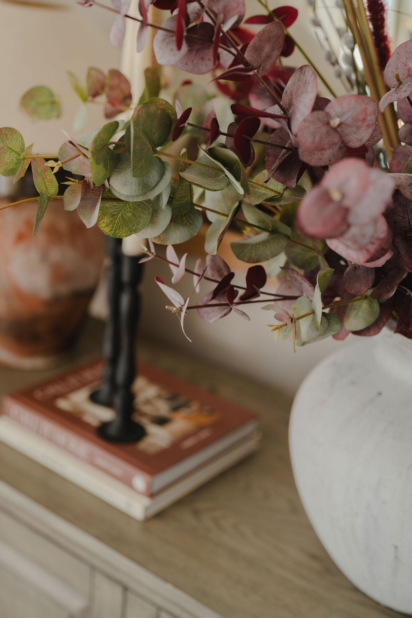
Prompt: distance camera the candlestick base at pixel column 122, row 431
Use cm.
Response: About 116.8 centimetres from the camera.

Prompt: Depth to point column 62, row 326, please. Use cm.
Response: I'd estimate 145.7 centimetres.

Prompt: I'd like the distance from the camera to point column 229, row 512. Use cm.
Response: Estimated at 108.4 centimetres.

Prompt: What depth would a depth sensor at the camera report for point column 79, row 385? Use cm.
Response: Maybe 132.0 centimetres.

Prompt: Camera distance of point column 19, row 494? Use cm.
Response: I'd say 109.2 centimetres.

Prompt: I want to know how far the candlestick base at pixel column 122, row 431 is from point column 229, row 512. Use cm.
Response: Around 19.1 centimetres.

